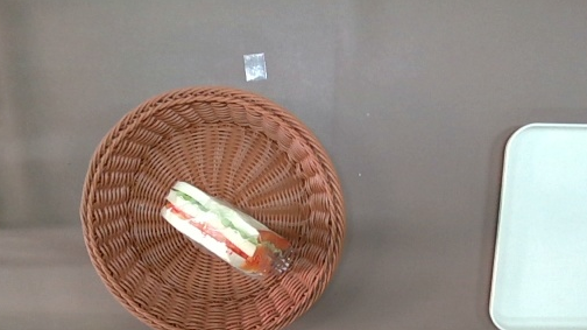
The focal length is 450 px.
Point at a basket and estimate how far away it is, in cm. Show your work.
Location: (126, 278)
Opposite edges: (80, 215), (344, 215)
Span in pixels = 344 − 80 = 264 px
Actual span ≈ 29.3 cm
Depth = focal length × actual span / span in pixels = 450 × 29.3 / 264 = 49.9 cm
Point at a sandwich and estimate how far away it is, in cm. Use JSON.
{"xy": [224, 230], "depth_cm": 45.2}
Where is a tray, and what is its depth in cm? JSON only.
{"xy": [579, 232], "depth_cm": 55.7}
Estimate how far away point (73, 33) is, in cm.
51.3
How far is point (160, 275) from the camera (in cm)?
55.6
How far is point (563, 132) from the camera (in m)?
0.533
